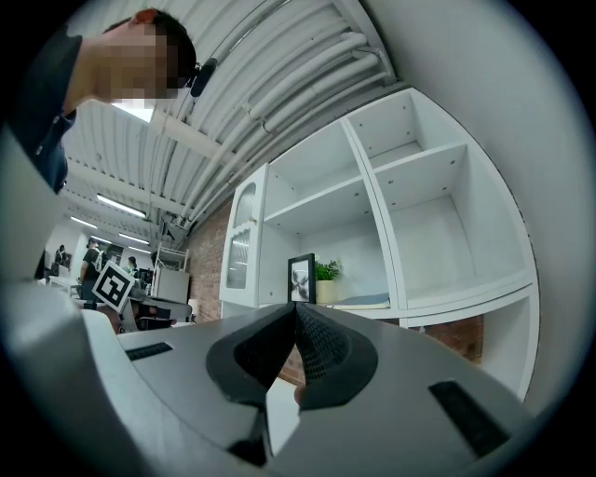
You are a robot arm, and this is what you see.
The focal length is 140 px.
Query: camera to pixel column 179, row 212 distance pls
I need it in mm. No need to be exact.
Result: 2531
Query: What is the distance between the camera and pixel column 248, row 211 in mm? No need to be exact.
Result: 639
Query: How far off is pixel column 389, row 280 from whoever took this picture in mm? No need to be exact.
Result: 235
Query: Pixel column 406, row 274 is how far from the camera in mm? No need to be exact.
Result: 390
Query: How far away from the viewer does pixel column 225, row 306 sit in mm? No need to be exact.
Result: 593
